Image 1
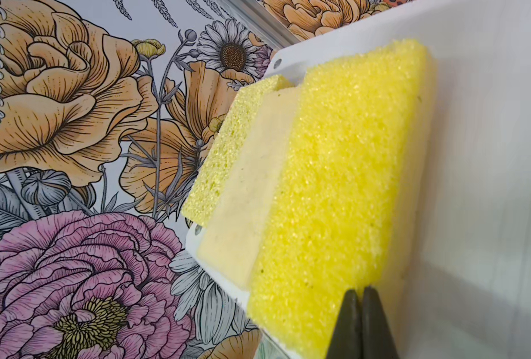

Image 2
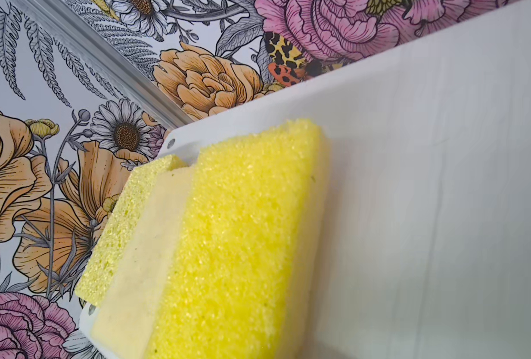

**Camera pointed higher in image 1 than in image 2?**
No

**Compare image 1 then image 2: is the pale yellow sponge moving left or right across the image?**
Left

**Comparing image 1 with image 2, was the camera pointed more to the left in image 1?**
Yes

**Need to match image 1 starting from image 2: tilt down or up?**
Down

